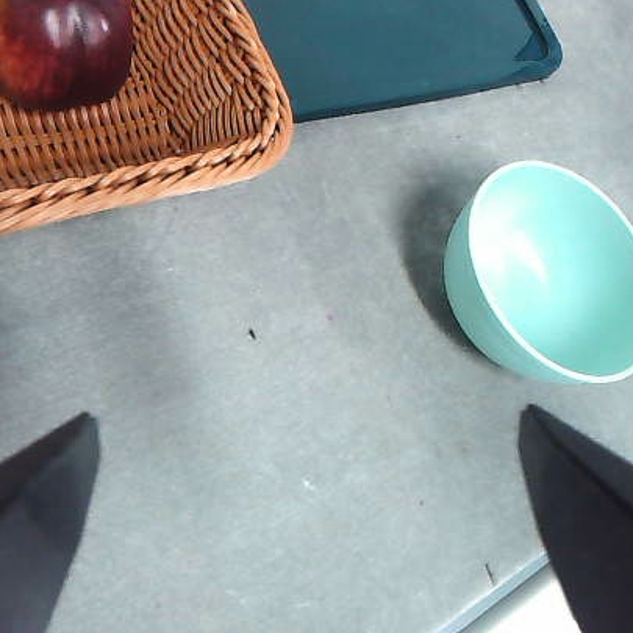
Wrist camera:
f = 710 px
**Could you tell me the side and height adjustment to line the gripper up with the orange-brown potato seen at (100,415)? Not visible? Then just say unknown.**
unknown

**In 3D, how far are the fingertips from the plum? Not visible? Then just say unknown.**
217 mm

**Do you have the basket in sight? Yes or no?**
yes

